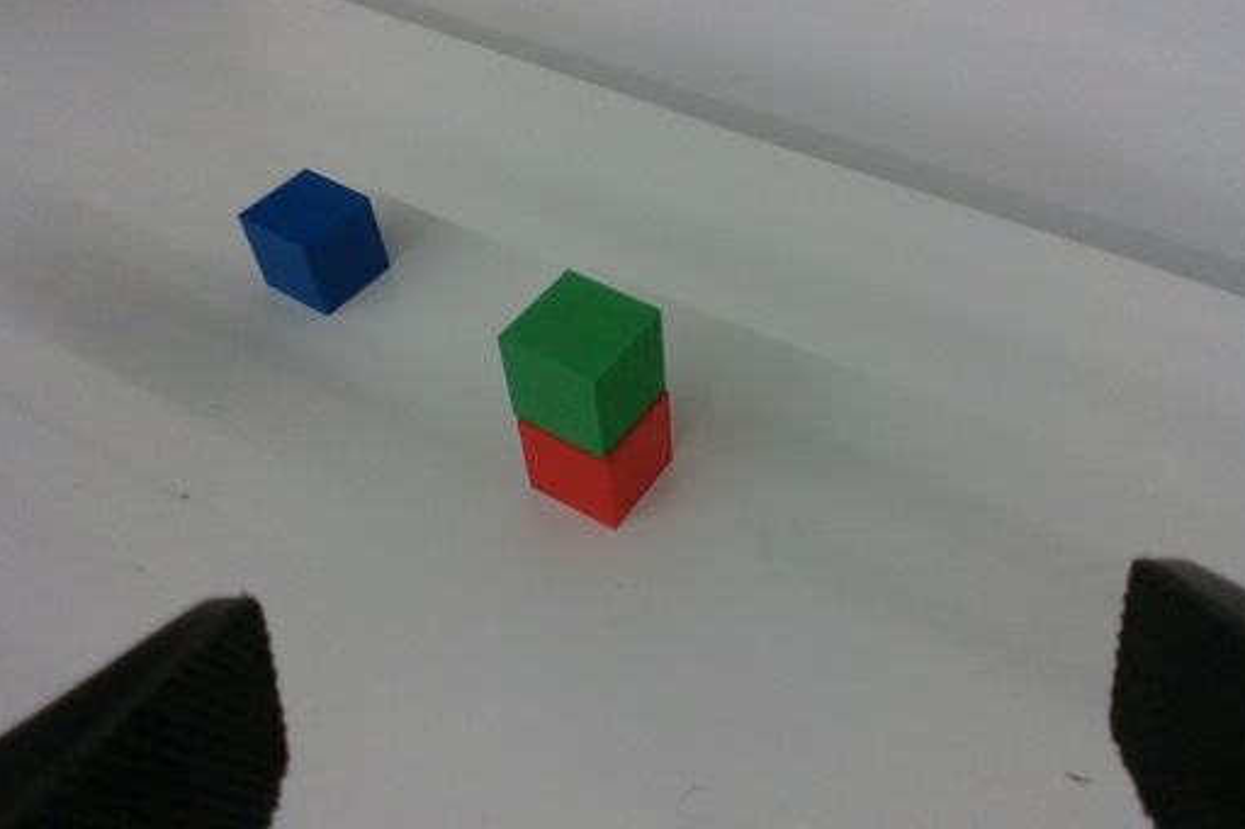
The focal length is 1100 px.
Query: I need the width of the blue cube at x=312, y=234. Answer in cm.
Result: 7.2 centimetres
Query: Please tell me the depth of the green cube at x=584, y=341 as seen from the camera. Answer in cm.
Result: 44.7 centimetres
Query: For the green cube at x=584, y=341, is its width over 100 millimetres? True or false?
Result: false
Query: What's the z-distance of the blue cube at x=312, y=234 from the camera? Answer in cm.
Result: 58.7 centimetres
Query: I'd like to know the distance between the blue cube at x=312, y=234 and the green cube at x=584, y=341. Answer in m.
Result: 0.217 metres
